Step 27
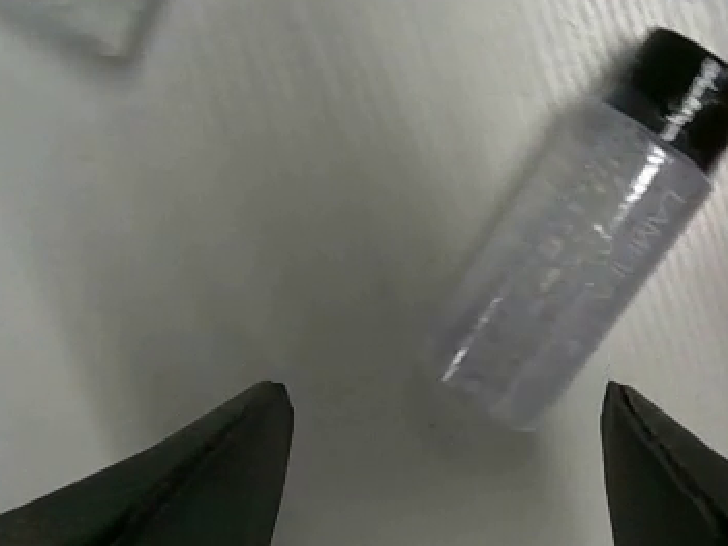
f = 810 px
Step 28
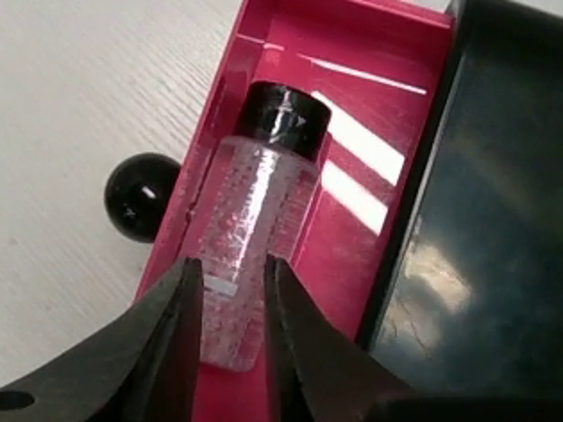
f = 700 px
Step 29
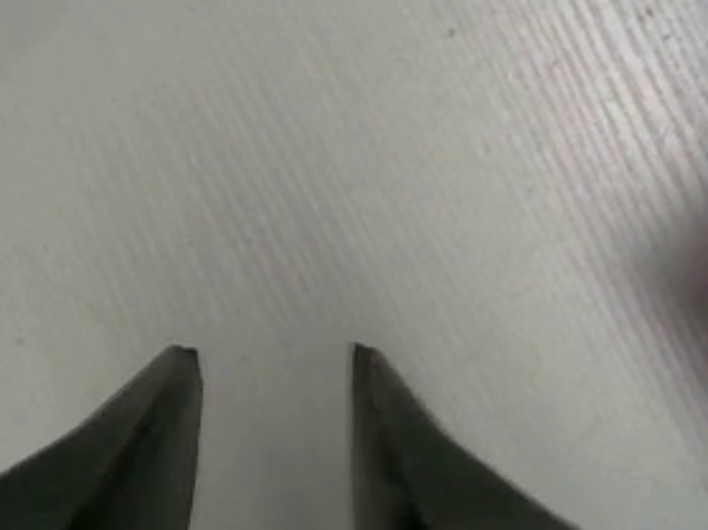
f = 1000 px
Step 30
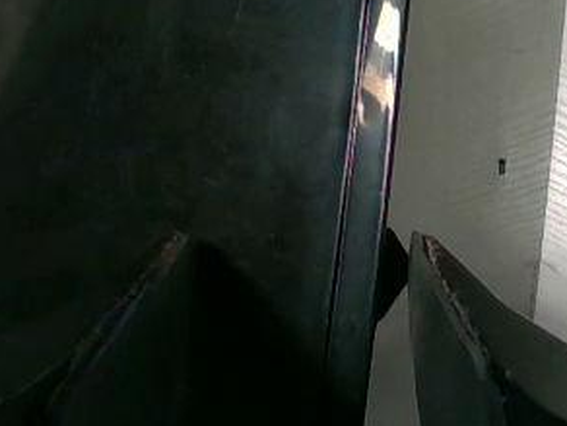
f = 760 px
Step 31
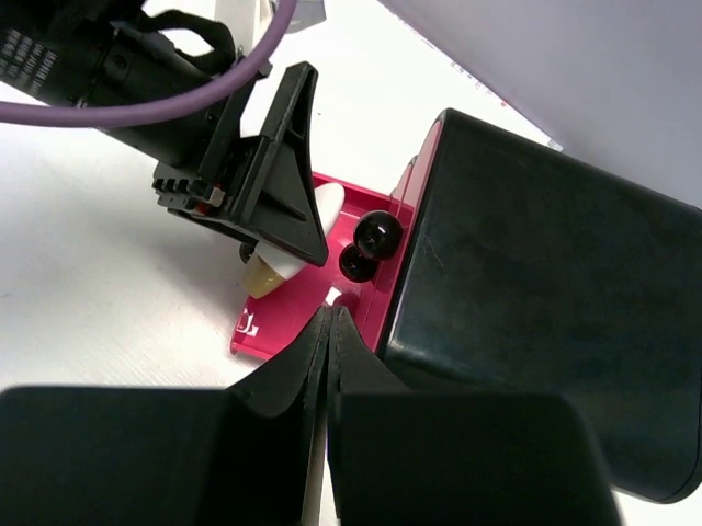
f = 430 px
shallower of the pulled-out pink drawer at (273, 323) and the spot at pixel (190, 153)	The spot at pixel (190, 153)
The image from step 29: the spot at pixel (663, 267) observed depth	27.1 cm
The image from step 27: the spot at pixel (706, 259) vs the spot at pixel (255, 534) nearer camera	The spot at pixel (255, 534)
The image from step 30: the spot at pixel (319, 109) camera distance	14.1 cm
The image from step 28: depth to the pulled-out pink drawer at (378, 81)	24.9 cm
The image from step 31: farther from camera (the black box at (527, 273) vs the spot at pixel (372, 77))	The spot at pixel (372, 77)
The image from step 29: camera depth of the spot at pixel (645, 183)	27.1 cm
